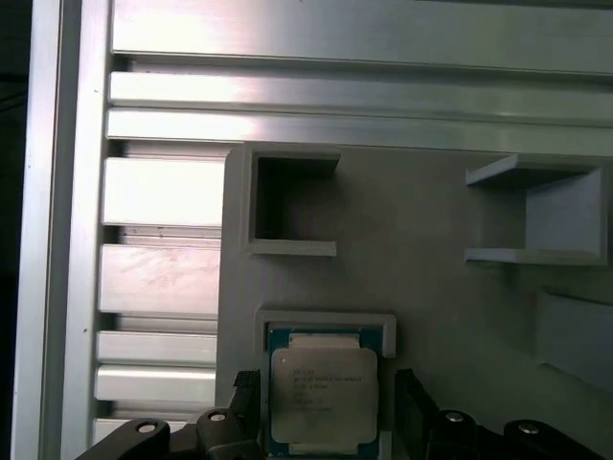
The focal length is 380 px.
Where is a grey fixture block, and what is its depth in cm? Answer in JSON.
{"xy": [565, 192], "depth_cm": 14.4}
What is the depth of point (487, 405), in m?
0.168
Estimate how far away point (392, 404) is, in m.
0.159
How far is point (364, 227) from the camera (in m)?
0.169
